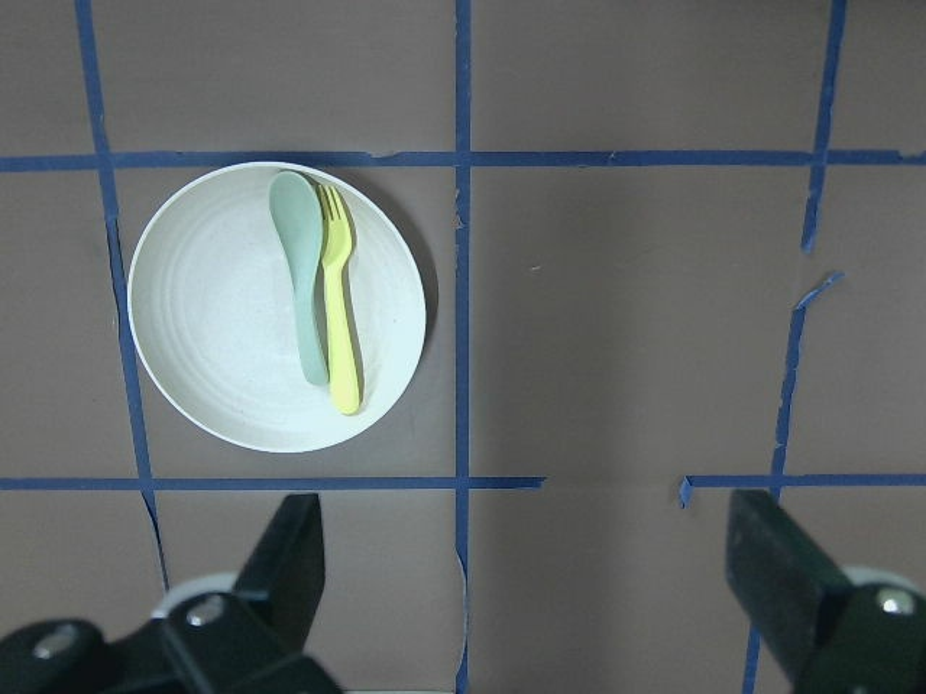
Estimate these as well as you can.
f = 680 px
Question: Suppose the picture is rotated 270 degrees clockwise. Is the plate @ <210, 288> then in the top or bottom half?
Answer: bottom

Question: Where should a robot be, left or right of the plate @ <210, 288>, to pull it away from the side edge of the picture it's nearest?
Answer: right

